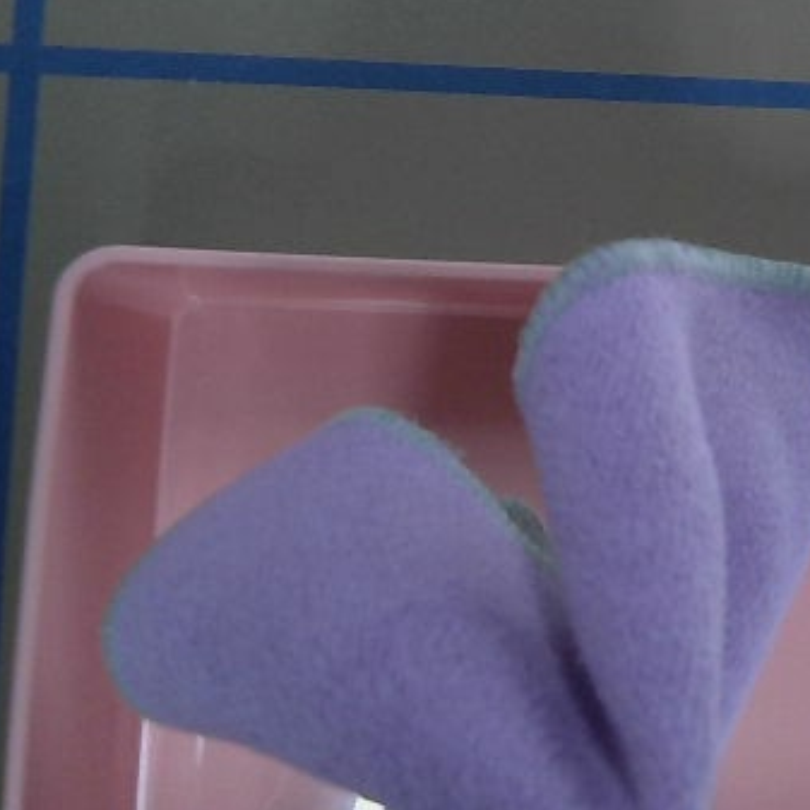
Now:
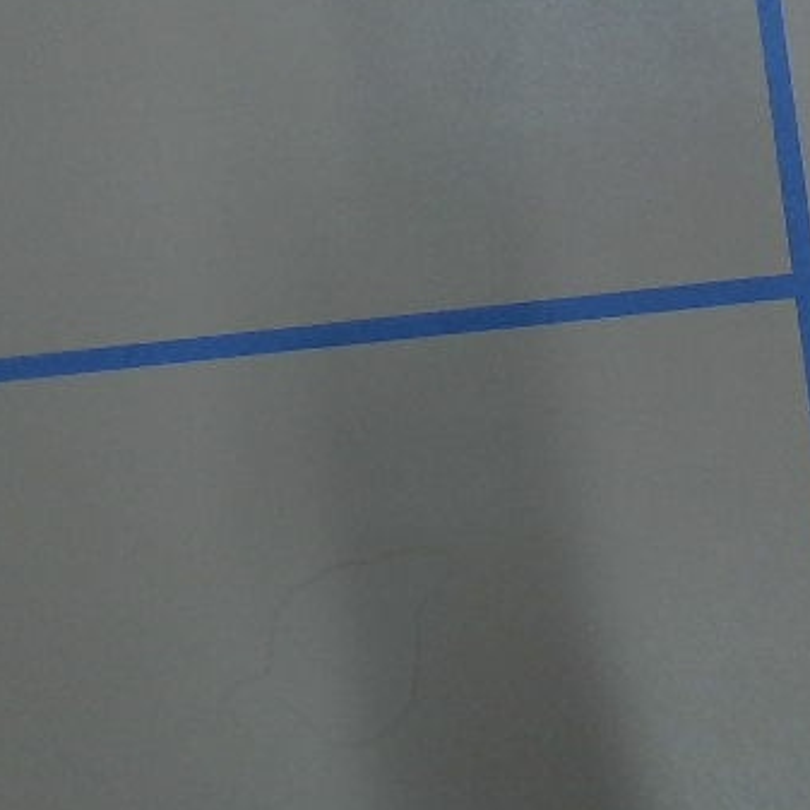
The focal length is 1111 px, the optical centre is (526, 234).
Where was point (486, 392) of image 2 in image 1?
out of view
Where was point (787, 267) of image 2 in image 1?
[9, 38]
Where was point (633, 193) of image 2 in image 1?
out of view
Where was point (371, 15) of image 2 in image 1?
out of view
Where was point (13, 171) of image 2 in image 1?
out of view
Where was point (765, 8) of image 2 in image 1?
out of view
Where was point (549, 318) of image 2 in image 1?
out of view
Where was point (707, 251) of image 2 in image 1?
out of view
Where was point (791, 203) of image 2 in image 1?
out of view
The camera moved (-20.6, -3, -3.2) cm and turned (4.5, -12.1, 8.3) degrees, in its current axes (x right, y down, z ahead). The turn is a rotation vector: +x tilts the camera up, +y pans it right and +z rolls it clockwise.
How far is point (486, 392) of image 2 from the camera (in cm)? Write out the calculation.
In image 1: out of view, so can't triangulate
Estimated depth ~ 45.4 cm
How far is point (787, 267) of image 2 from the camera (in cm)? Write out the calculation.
In image 1: (9, 38)
Lens distortion: small
Corrected for the turn = (9, 38) rotated by (-4.5, 12.1, -8.3) degrees = (260, 192)
Shift in x = 260 - 787 = -527 px
Pixels from centre = 260 - 526 = -266 px
Depth = (focal length * move right - pixels from centre * move ahead) / shift = (1111 * (-20.6) - (-266) * (-3.2)) / (-527) = (-22886.6 - 851.2) / (-527) = -23737.8 / (-527) = 45.0 cm
